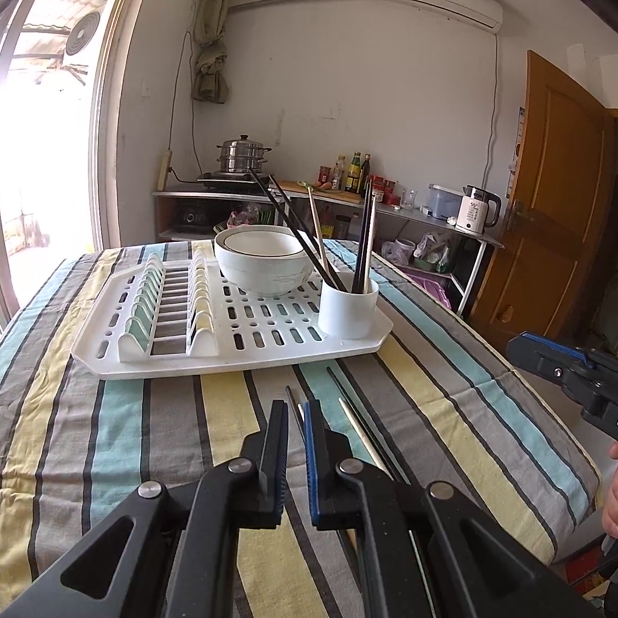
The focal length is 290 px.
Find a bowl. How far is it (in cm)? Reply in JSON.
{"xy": [264, 260], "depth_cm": 35.0}
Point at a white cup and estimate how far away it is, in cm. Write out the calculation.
Position in the image: (345, 316)
Edge pixels: (319, 305), (375, 310)
Size in the image = sqrt((375 - 319)^2 + (310 - 305)^2) = 56 px
Real size ≈ 6.6 cm
Distance from the camera = focal length * real size / size in the image = 290 * 6.6 / 56 = 34.2 cm
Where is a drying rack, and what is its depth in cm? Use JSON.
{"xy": [160, 318], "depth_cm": 34.5}
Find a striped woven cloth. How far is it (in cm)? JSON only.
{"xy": [60, 436], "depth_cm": 18.4}
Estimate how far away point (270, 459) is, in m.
0.083
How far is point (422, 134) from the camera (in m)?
1.316
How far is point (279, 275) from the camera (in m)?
0.368
